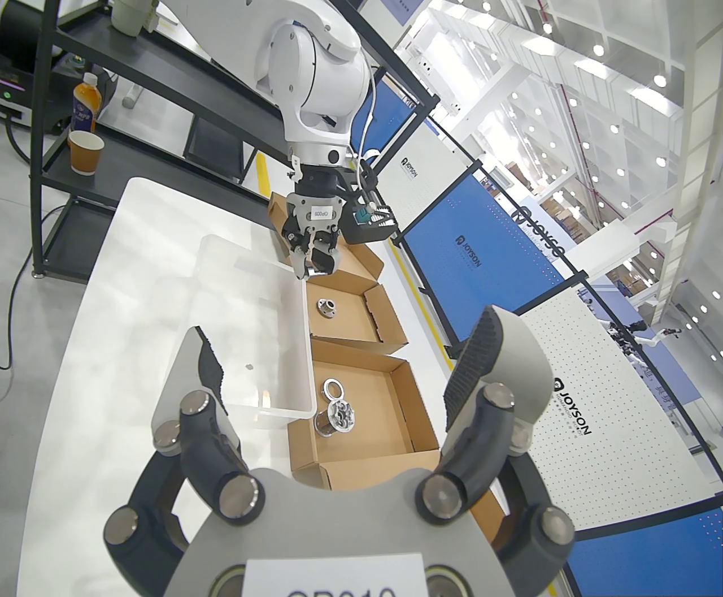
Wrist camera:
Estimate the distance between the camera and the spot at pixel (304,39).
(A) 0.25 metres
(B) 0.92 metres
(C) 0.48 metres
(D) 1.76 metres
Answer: (A)
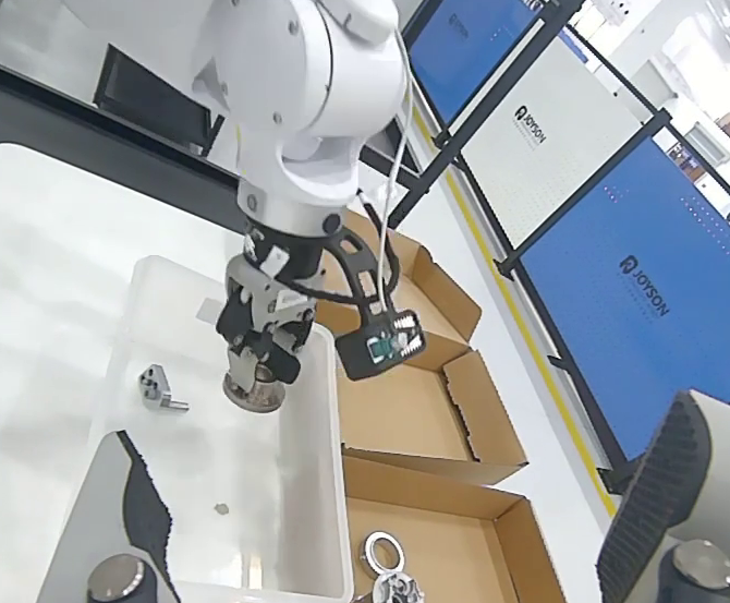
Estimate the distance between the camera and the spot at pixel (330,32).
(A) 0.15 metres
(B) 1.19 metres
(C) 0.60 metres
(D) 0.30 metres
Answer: (D)
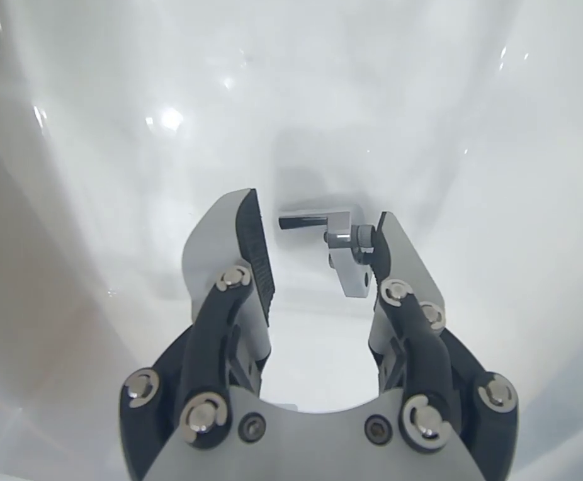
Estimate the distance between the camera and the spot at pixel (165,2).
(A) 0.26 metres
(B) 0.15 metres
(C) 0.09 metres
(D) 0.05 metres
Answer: (C)
